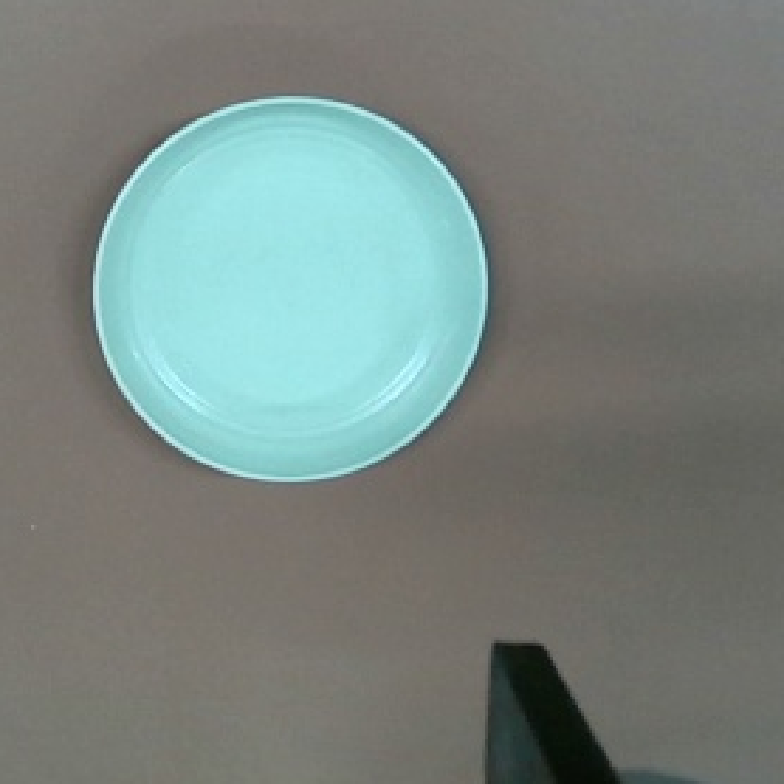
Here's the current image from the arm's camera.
From where the picture was taken, the mint-green plate located at (289, 280) is about 22.4 inches away.
Measured across, the mint-green plate located at (289, 280) comes to 7.8 inches.
